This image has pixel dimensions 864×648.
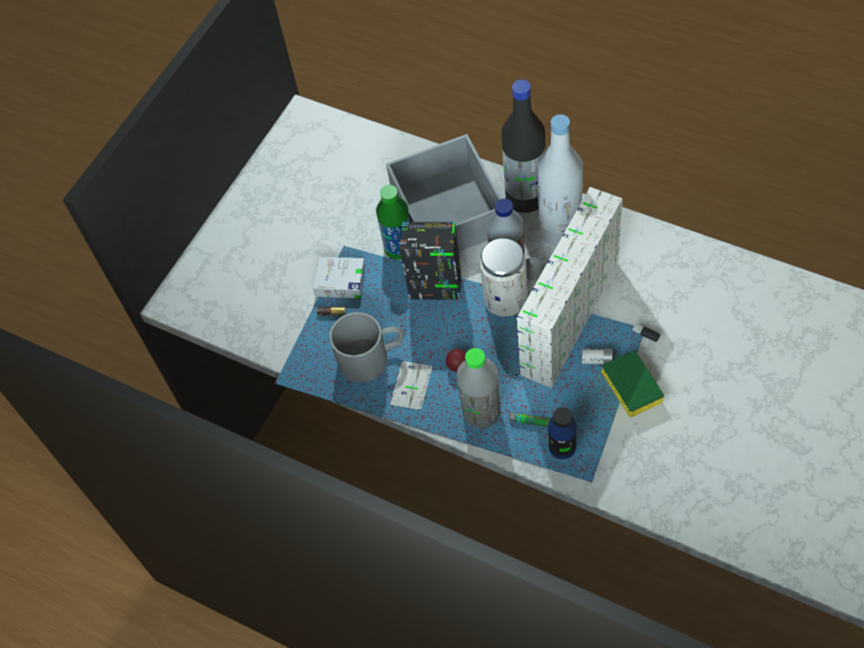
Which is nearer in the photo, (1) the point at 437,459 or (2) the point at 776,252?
(1) the point at 437,459

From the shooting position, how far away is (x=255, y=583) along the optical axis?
2279mm

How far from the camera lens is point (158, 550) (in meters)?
2.453

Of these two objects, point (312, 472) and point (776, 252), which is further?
point (776, 252)

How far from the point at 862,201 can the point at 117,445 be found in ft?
6.629

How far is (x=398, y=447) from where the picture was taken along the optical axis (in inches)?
113.21

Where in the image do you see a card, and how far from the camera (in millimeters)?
(411,385), 2130 millimeters

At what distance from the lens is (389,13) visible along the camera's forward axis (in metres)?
3.590

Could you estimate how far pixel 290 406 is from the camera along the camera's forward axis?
116.40 inches

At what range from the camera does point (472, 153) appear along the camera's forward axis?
229.3 centimetres

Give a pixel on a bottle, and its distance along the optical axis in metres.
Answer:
(522, 150), 2.145 metres

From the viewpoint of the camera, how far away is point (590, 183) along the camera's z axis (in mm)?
3216

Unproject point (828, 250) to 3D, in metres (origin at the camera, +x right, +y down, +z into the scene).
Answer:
(0.967, -0.179, 3.047)

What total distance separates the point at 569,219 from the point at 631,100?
126.7 cm

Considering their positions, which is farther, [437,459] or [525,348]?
[437,459]

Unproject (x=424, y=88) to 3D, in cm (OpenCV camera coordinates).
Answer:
(-2.1, -64.6, 343.2)

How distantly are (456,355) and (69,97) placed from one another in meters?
1.909

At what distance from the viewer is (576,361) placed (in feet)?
6.979

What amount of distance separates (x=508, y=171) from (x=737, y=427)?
598mm
